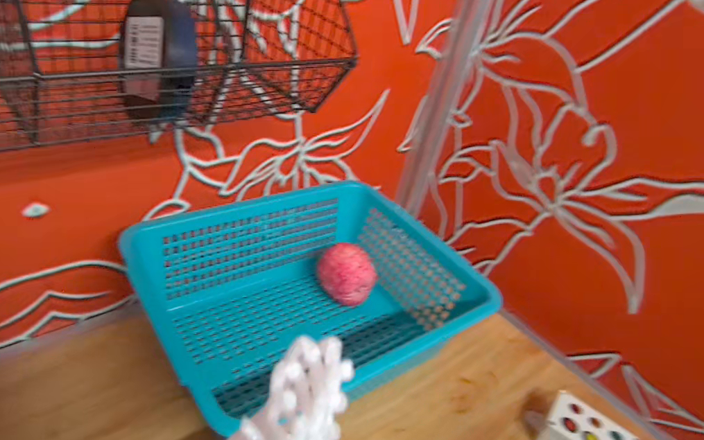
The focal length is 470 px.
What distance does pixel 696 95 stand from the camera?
1.857ft

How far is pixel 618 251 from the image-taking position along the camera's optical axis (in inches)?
25.64

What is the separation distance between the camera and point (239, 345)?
1.688 ft

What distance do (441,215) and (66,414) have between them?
0.630m

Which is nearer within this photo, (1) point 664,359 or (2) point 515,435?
(2) point 515,435

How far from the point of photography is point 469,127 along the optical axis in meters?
0.768

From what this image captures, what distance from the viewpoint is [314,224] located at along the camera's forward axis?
64.3 centimetres

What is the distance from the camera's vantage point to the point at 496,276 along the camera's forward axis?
2.570ft

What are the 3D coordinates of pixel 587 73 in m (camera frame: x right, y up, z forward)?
(0.291, 0.173, 0.637)

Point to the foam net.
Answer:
[298, 438]

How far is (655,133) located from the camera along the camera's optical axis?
1.963 ft

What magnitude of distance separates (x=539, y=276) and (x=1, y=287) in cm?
69.6

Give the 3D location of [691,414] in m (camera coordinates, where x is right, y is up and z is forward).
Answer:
(0.411, -0.226, 0.629)

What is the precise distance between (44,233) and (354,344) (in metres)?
0.357

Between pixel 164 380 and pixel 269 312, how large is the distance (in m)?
0.150

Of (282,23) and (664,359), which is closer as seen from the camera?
(282,23)

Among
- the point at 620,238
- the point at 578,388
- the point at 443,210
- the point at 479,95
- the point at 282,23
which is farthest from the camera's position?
the point at 443,210

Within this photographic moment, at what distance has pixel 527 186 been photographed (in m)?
0.721
